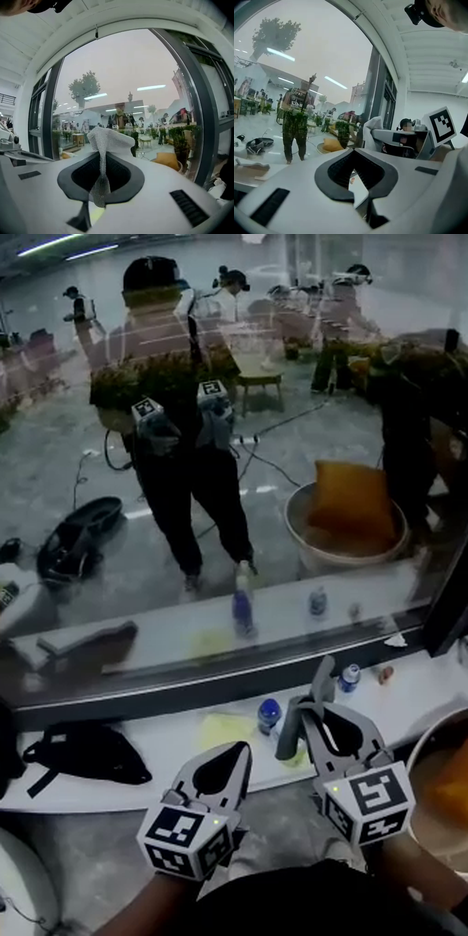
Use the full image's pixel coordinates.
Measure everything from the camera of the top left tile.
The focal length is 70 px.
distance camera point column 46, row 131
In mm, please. 596 mm
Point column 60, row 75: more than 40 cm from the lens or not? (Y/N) Y
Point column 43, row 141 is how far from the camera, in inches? 20.7 in
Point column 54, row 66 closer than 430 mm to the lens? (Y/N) N
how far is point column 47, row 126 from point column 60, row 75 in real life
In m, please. 0.864 m
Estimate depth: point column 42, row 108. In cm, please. 57.3 cm
